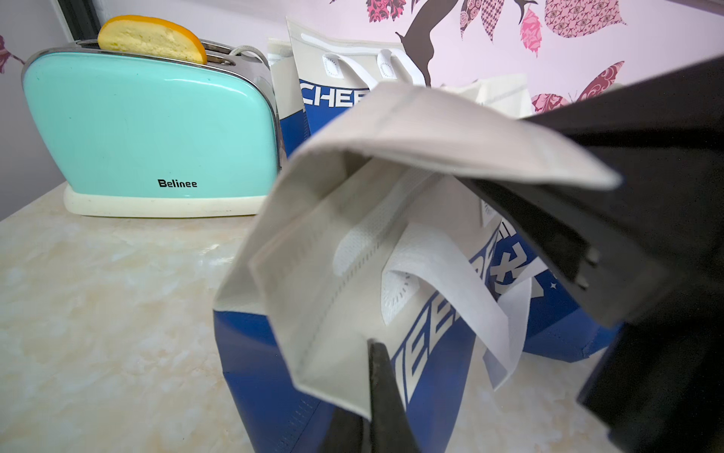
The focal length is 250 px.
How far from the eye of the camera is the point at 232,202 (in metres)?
0.368

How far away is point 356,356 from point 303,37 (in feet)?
1.093

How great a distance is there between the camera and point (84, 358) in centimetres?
22.5

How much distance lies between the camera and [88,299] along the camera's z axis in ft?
0.858

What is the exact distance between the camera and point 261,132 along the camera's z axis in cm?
33.0

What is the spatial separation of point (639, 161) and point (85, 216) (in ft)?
1.675

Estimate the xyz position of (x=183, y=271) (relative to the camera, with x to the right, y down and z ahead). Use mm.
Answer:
(-217, 60, 304)

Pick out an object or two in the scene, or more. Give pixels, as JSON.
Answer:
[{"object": "white handle", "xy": [442, 275]}]

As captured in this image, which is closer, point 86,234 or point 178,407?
point 178,407

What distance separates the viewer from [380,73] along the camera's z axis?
339mm

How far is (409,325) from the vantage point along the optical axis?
0.111m

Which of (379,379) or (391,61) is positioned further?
(391,61)

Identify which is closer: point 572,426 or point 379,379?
point 379,379

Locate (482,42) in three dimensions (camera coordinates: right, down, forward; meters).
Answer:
(0.221, -0.309, 0.477)

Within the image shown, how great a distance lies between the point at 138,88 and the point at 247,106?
0.105 m

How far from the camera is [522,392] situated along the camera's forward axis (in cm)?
27.6

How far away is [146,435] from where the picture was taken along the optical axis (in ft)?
0.649

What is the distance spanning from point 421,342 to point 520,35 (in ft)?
1.899
